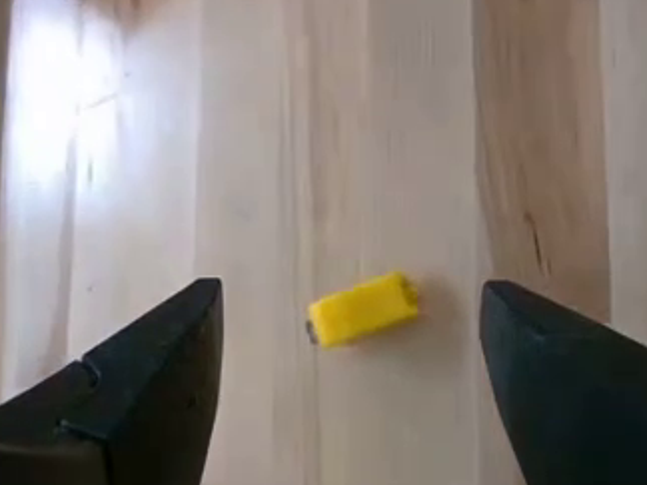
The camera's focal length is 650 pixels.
Q: Any idea how wide the small yellow stapler is in cm? A rough figure will do. Number only.
A: 2
Q: Looking at this picture, how long is the small yellow stapler in cm? A rough figure will do. Number only.
A: 4
Q: What's the range from the camera to the small yellow stapler in cm? A rough figure will do. Number only.
A: 24
